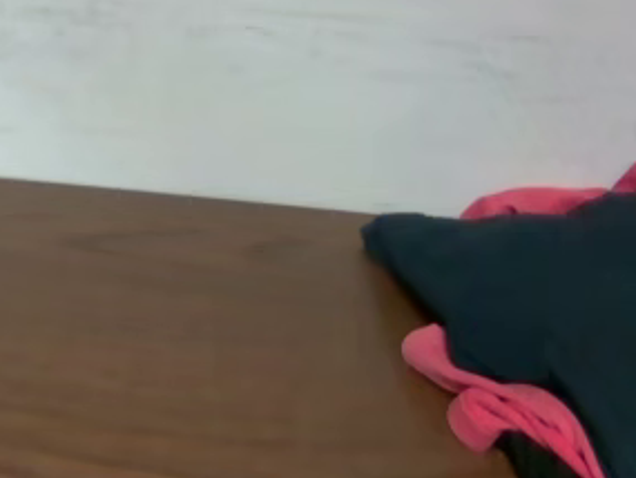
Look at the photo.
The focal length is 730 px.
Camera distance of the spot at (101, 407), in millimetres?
362 millimetres.
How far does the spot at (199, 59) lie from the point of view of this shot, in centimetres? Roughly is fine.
56 centimetres.
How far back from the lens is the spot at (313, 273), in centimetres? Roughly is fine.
53 centimetres.
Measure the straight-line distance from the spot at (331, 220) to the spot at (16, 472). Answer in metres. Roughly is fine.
0.36 metres.
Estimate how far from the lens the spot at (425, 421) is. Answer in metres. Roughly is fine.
0.40 metres.
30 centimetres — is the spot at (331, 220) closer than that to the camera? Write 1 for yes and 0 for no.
0
